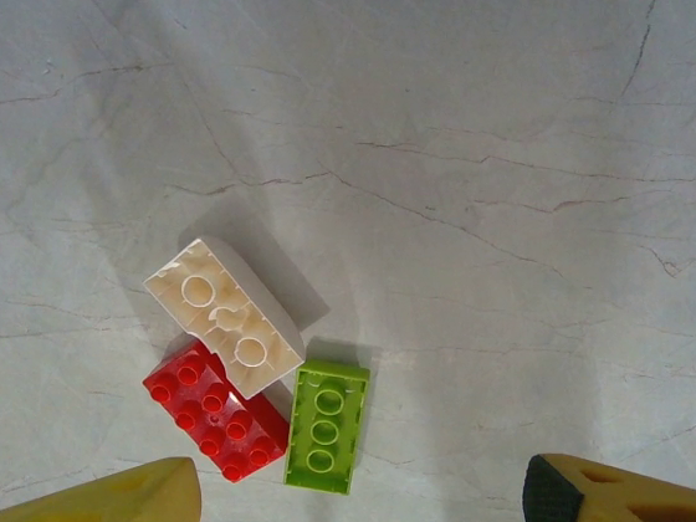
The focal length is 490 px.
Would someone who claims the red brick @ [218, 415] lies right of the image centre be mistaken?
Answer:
Yes
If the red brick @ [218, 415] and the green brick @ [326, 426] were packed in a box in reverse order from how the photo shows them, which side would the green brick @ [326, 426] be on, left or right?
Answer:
Left
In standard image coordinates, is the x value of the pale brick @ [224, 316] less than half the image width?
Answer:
Yes
